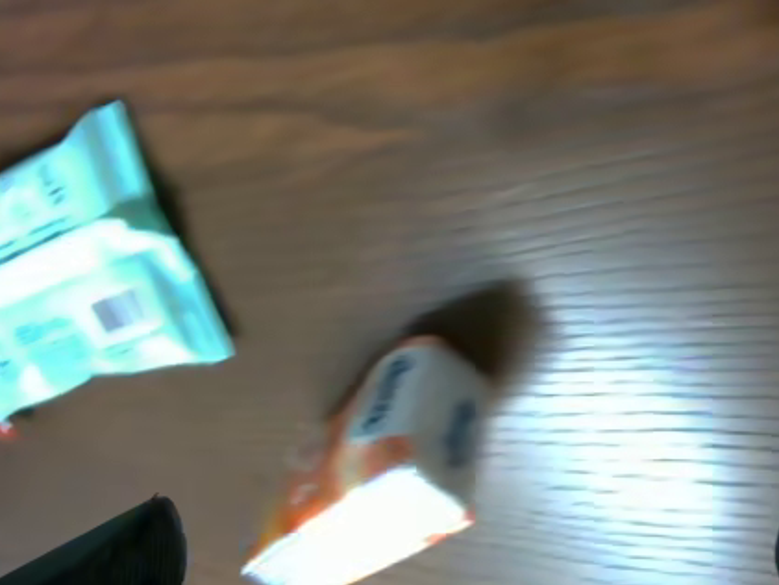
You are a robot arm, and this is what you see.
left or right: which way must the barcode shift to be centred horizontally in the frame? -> Right.
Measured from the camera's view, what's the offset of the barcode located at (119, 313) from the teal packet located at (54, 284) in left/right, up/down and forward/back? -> 2.3 cm right, 1.0 cm down and 0.1 cm back.
